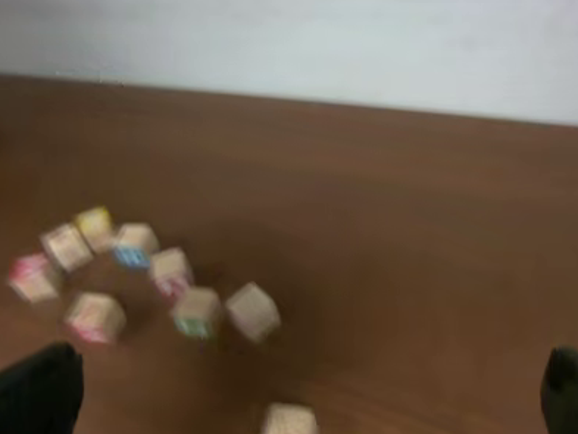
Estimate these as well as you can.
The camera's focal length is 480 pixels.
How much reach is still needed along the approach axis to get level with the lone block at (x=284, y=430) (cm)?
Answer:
16.0 centimetres
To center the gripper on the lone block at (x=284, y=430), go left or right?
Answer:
Left
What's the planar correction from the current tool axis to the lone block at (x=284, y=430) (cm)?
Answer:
1.9 centimetres to the left, 21.4 centimetres down
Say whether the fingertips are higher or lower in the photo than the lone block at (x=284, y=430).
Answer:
Higher
